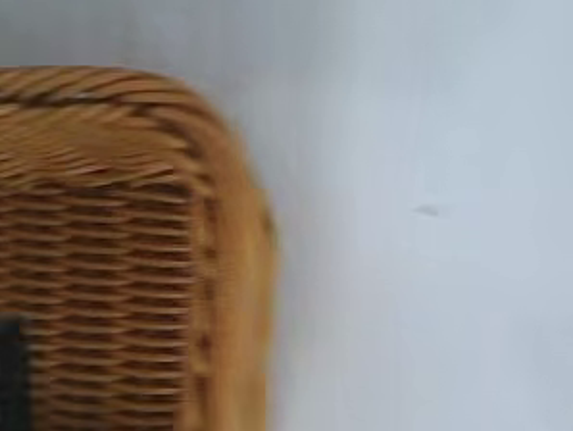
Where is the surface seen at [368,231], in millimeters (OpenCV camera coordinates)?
(27, 5, 325)

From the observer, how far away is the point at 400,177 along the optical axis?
0.32 meters

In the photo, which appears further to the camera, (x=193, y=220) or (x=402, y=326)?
(x=402, y=326)

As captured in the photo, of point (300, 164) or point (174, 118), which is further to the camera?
point (300, 164)

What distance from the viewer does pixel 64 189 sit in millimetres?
344

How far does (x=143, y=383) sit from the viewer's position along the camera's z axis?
1.116 feet

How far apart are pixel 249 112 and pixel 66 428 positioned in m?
0.12

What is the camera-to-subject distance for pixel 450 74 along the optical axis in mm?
313

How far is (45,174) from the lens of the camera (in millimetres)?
334

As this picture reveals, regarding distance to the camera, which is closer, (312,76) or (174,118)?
(174,118)

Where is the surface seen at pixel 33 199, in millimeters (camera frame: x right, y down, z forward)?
(-86, -6, 350)

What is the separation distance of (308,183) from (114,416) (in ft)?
0.33

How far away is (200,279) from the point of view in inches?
9.39

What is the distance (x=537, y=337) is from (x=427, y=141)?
0.231 feet

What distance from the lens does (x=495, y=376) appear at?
31.3 cm

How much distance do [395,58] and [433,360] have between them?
98mm

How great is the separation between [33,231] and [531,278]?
0.551 ft

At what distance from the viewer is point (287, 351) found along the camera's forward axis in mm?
334

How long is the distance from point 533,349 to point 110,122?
0.489 ft

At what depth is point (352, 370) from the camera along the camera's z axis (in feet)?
1.08

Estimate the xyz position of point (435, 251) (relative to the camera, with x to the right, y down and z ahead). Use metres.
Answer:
(0.048, 0.012, 0.318)
